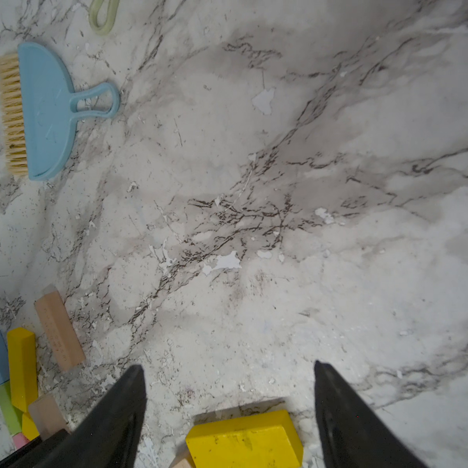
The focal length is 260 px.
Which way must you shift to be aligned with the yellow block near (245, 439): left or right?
right
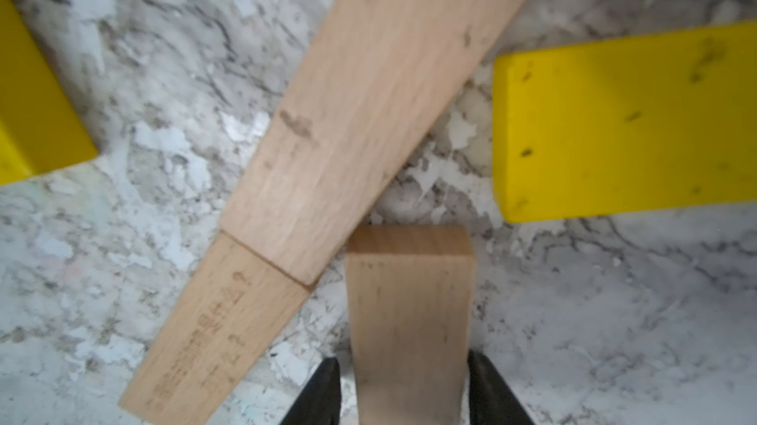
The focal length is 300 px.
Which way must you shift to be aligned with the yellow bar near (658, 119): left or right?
right
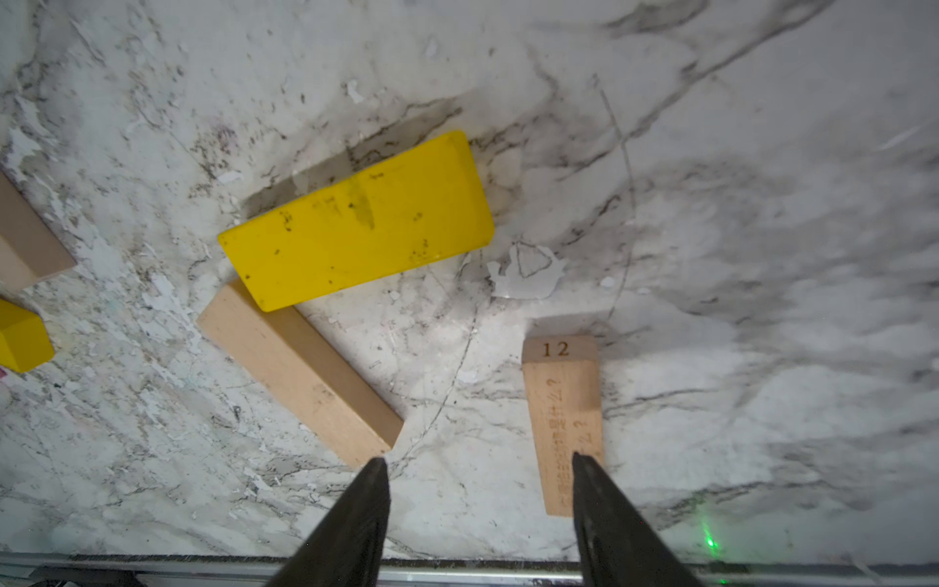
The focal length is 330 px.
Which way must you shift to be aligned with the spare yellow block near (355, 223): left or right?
left
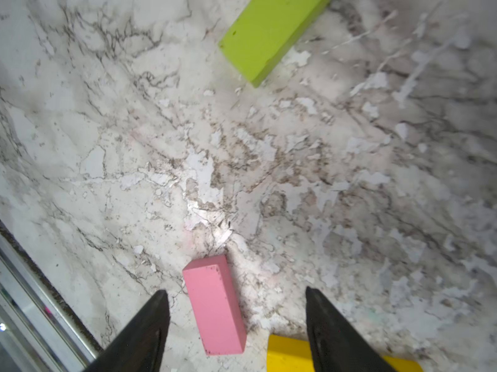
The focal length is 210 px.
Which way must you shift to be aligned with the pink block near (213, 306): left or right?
left
